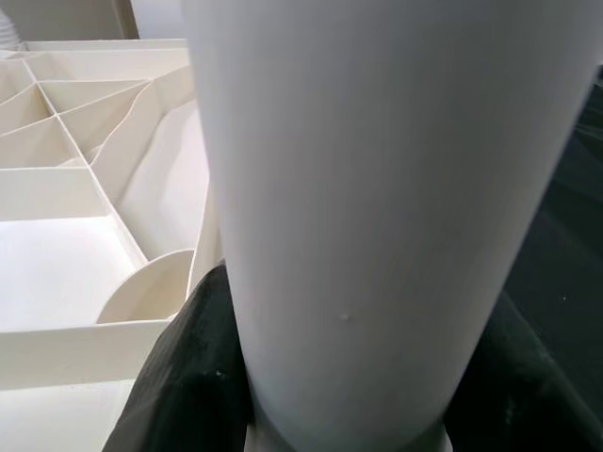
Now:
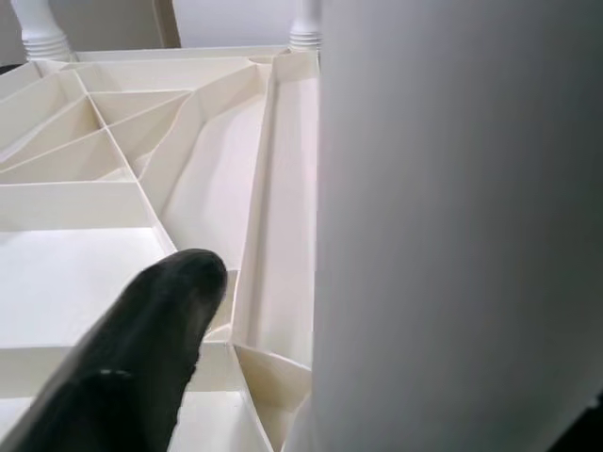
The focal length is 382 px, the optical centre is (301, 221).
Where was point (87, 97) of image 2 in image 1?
[36, 85]
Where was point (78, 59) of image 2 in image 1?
[28, 49]
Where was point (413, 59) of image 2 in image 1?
out of view
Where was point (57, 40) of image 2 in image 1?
[3, 27]
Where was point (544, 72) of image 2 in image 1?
out of view
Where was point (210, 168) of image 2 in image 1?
[167, 154]
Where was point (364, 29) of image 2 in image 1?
out of view
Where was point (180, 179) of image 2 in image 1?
[136, 166]
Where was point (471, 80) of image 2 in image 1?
out of view
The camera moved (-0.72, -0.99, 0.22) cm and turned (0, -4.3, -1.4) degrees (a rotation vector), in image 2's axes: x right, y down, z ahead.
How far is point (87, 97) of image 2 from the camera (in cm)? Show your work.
In image 1: (36, 85)
Lens distortion: small
With the camera's turn undone = (36, 85) rotated by (0, 4.3, 1.4) degrees = (80, 86)
Shift in y = 86 − 97 = -11 px
Pixels from centre = 86 − 221 = -135 px
Depth = (focal length × move down − pixels from centre × move ahead) / shift = (382 × (-0.99) − (-135) × 0.22) / (-11) = (-378.18 − (-29.7)) / (-11) = -348.48 / (-11) = 31.7 cm
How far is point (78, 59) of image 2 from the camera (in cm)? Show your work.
In image 1: (28, 49)
Lens distortion: small
With the camera's turn undone = (28, 49) rotated by (0, 4.3, 1.4) degrees = (73, 51)
Shift in y = 51 − 59 = -8 px, too small to triangulate
Depth by eye ≈ 41.9 cm
